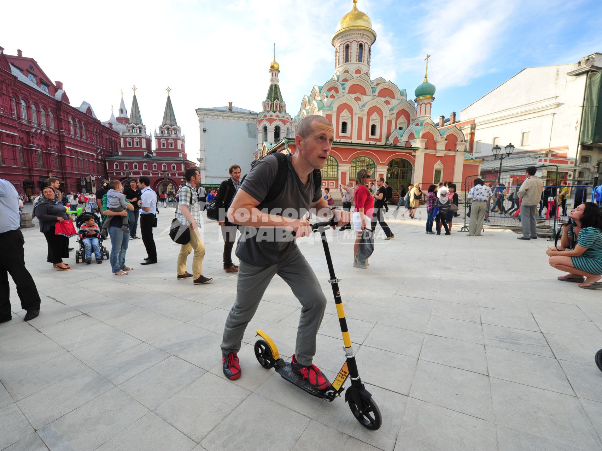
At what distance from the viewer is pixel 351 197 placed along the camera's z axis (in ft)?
43.2

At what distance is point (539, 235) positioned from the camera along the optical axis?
900cm

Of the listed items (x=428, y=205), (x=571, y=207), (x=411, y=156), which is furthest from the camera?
(x=411, y=156)

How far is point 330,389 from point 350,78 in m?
31.8

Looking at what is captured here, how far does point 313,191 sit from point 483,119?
142 feet

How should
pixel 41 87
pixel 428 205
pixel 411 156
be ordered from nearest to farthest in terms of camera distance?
pixel 428 205
pixel 411 156
pixel 41 87

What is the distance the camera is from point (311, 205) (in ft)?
7.50

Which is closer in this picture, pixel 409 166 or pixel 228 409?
pixel 228 409

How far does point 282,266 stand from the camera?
6.92 feet

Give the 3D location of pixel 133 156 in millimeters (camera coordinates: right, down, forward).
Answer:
(-33168, -13635, 54438)

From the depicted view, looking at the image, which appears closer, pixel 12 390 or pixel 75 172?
pixel 12 390

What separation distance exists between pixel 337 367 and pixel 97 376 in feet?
6.49

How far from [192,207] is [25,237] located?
9.00 metres

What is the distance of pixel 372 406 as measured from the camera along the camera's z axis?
1696mm

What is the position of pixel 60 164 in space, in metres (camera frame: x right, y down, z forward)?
(-31.48, -8.03, 35.58)

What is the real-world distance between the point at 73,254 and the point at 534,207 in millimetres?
12716

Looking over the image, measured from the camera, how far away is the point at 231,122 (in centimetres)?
4644

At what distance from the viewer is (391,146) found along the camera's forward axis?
2666cm

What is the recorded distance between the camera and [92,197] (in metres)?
16.6

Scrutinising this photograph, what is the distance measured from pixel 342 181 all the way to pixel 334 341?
23.8 meters

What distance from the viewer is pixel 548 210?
1145cm

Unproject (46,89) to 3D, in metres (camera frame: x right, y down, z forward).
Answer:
(-34.34, -18.36, 36.70)

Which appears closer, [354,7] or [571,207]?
[571,207]
